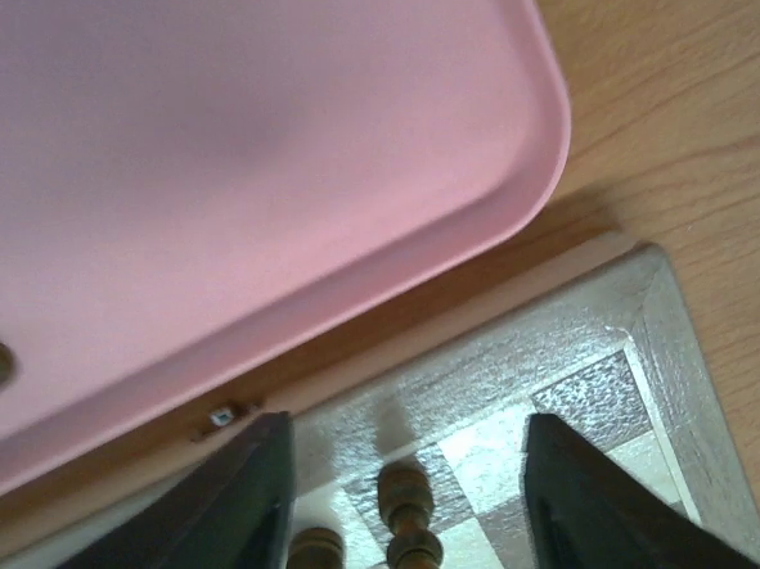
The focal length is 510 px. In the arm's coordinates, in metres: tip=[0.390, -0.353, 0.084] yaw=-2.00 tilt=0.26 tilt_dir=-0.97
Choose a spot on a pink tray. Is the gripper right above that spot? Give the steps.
Pink tray: at (257, 145)
Spot straight below the gripper: (384, 339)
Offset right in the picture ≈ -0.035 m
Offset up in the picture ≈ 0.057 m
Picture right, in the arm's axes = (cos(yaw), sin(yaw)) = (cos(-2.00), sin(-2.00)) = (-0.416, -0.909)
Picture up, in the arm's axes = (-sin(yaw), cos(yaw)) = (0.909, -0.416)
Move = offset right * picture right + offset up * picture up = -0.035 * (-0.416, -0.909) + 0.057 * (0.909, -0.416) = (0.066, 0.008) m
Target = tip + move = (0.390, -0.353) + (0.066, 0.008) = (0.456, -0.345) m
Length of the move = sqrt(0.066^2 + 0.008^2) = 0.066 m
Lined up (within 0.02 m)? 0.066 >= 0.02, so no
